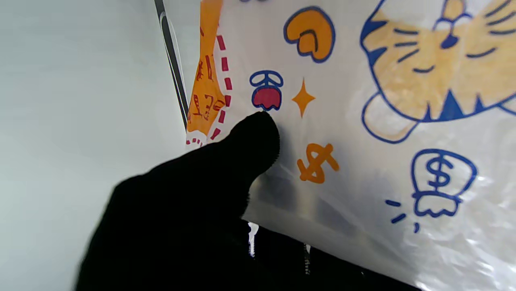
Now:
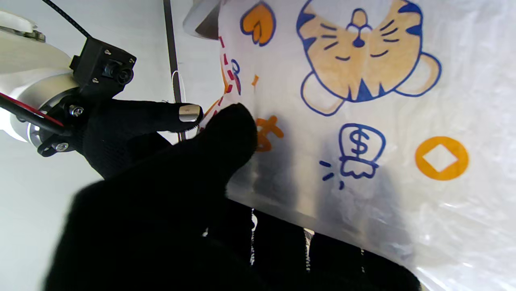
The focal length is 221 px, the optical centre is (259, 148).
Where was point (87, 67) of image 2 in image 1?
out of view
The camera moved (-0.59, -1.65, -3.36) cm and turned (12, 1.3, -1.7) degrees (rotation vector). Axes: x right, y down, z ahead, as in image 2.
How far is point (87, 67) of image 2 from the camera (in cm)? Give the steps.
Match in image 1: out of view, so can't triangulate
Depth ≈ 18.8 cm
